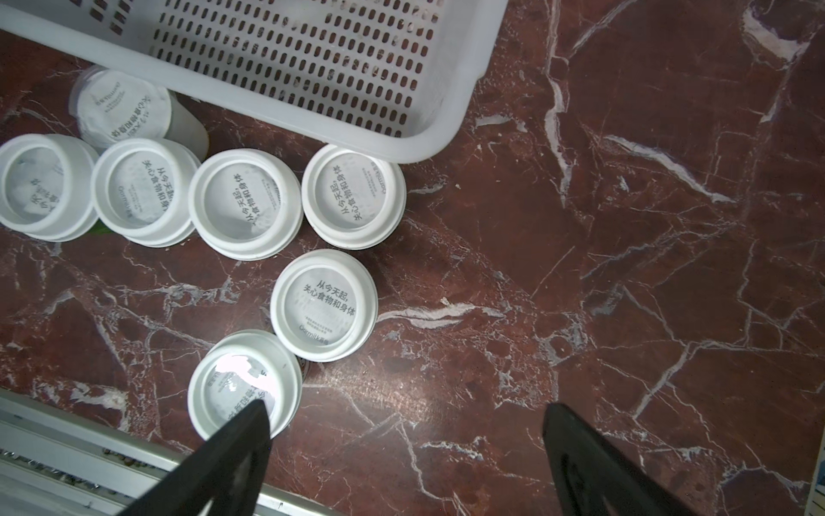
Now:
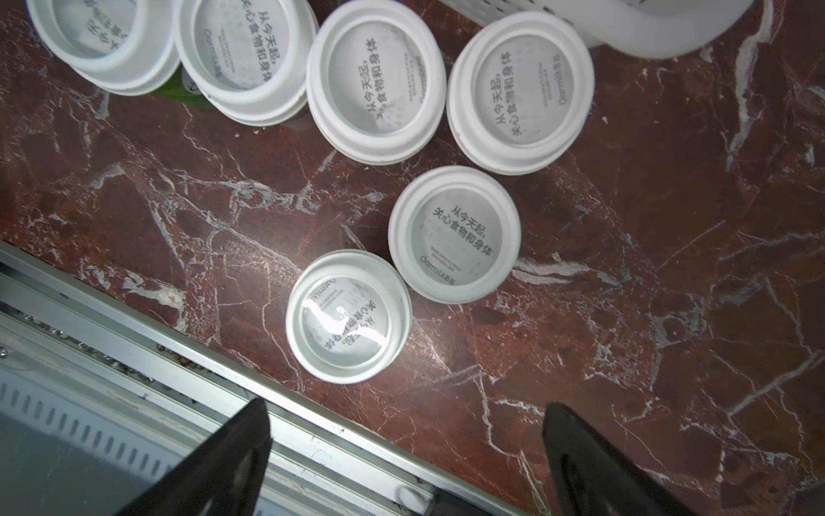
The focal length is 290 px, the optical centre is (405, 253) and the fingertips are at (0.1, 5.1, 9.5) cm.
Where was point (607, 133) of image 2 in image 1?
[462, 196]
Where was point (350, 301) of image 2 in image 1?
[243, 375]
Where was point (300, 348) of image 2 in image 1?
[202, 424]
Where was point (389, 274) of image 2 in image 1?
[274, 345]
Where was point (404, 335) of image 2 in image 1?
[294, 397]
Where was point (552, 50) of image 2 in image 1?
[367, 159]
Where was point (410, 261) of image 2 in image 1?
[287, 332]
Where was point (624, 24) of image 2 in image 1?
[386, 147]
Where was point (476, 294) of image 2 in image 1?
[348, 349]
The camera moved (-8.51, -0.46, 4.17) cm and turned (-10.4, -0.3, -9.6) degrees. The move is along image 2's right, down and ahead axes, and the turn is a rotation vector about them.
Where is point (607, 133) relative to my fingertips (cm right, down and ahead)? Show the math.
In image 1: (462, 196)
Lens distortion: small
Without the rotation = (462, 196) rotated by (10.4, 0.3, 9.6) degrees = (480, 150)
Shift in x = 480 − 607 = -127 px
Pixels from centre = 480 − 405 = 75 px
Depth = (focal length × move right − pixels from centre × move ahead) / shift = (290 × (-8.51) − 75 × 4.17) / (-127) = (-2467.9 − 312.75) / (-127) = -2780.65 / (-127) = 21.9 cm
Right of the camera ≈ 15.3 cm
Down from the camera ≈ -8.5 cm
From the fingertips = (right, down, depth) − fingertips = (15.3, -8.5, 21.9) − (0.1, 5.1, 9.5) = (15.2, -13.6, 12.4) cm
Between the fingers? no
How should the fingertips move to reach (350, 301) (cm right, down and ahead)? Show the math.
In image 1: (243, 375)
Lens distortion: small
Without the rotation = (243, 375) rotated by (10.4, 0.3, 9.6) degrees = (240, 290)
Shift in x = 240 − 350 = -110 px
Pixels from centre = 240 − 405 = -165 px
Depth = (focal length × move right − pixels from centre × move ahead) / shift = (290 × (-8.51) − (-165) × 4.17) / (-110) = (-2467.9 − (-688.05)) / (-110) = -1779.85 / (-110) = 16.2 cm
Right of the camera ≈ -3.1 cm
Down from the camera ≈ 2.5 cm
From the fingertips = (right, down, depth) − fingertips = (-3.1, 2.5, 16.2) − (0.1, 5.1, 9.5) = (-3.2, -2.6, 6.7) cm
Between the fingers? no
